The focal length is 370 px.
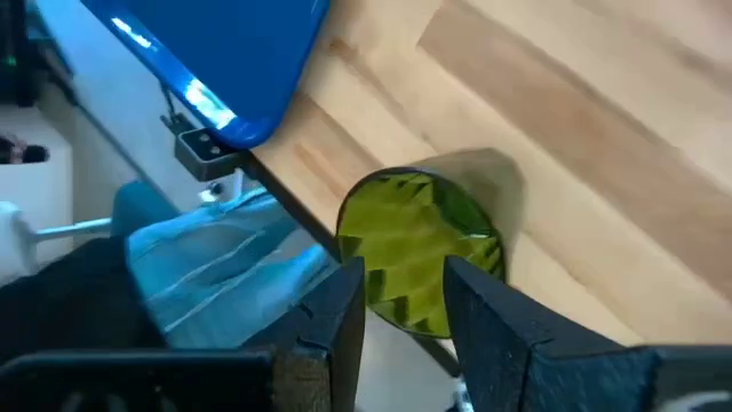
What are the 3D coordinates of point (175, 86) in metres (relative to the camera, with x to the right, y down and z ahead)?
(-0.206, -0.127, 0.386)

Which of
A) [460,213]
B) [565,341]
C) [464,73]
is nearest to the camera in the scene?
[565,341]

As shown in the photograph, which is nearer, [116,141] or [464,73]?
[464,73]

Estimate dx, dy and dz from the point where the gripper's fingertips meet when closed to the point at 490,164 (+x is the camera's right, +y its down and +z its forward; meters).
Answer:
(0.066, -0.047, 0.133)

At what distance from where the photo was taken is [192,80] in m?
0.39

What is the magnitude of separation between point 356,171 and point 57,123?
11.591 ft

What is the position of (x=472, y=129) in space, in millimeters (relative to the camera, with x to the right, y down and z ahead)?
(71, -55, 261)

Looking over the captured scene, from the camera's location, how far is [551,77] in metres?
0.23

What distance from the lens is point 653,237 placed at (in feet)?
0.74

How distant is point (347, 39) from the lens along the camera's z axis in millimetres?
288

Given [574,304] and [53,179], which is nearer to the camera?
[574,304]

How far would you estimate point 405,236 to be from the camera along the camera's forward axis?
24.0 cm

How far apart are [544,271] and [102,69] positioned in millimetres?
2815

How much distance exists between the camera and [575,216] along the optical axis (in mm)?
245

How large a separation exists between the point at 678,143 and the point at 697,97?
2.5 centimetres

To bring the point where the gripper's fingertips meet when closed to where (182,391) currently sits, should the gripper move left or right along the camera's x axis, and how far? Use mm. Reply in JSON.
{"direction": "left", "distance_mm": 29}

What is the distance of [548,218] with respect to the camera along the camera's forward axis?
25.4 centimetres

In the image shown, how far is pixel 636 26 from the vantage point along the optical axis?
19.8 cm

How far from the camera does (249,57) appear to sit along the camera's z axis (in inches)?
13.58

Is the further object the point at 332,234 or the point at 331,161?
the point at 332,234

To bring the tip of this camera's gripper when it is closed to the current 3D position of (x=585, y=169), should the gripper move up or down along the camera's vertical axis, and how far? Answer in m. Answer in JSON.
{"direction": "up", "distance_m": 0.042}

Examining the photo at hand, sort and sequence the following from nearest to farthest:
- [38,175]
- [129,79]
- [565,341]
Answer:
[565,341] → [129,79] → [38,175]

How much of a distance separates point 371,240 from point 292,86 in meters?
0.16

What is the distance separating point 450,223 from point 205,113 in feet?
0.89

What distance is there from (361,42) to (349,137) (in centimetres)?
7.6

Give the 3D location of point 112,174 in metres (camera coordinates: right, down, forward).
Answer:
(-1.839, -0.233, 2.600)

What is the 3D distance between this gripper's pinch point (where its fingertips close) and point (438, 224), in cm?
16.8
